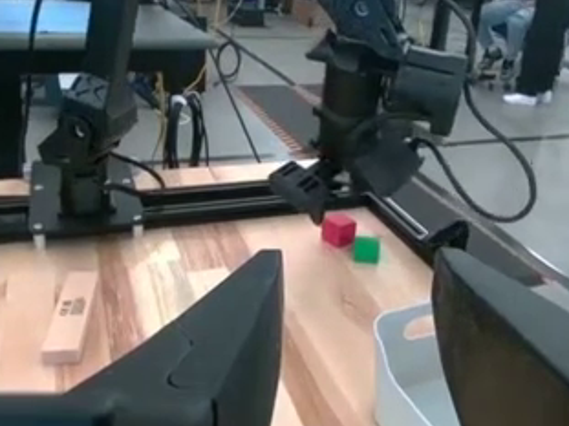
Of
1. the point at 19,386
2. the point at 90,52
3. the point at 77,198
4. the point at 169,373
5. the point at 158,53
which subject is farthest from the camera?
the point at 158,53

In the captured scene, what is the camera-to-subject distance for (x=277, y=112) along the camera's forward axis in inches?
149.02

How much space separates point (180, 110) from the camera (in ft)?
4.985

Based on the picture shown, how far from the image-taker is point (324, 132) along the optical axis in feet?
2.029

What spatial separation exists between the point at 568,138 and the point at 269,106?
6.705ft

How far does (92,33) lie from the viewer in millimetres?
612

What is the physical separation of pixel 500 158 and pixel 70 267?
3323mm

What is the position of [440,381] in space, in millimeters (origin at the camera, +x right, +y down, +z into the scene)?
(133, 143, 511)

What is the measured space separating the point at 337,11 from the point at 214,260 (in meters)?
0.299

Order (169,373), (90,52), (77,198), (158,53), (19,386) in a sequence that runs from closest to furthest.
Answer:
1. (169,373)
2. (19,386)
3. (90,52)
4. (77,198)
5. (158,53)

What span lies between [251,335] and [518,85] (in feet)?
16.674

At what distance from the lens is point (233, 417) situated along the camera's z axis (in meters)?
0.066

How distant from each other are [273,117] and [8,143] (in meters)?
2.756

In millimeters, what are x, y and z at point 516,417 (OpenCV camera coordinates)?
(29, 25, 74)

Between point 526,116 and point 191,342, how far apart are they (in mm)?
4751

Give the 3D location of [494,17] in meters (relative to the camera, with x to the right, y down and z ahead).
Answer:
(1.733, -1.613, 4.725)

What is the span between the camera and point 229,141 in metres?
3.288

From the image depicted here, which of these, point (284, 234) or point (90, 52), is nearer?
point (90, 52)

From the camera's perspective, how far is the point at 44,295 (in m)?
0.589

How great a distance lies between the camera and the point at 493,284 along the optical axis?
8.9 centimetres

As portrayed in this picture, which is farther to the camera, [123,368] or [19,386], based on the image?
[19,386]

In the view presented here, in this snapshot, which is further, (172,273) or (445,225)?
(445,225)

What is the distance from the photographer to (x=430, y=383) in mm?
506
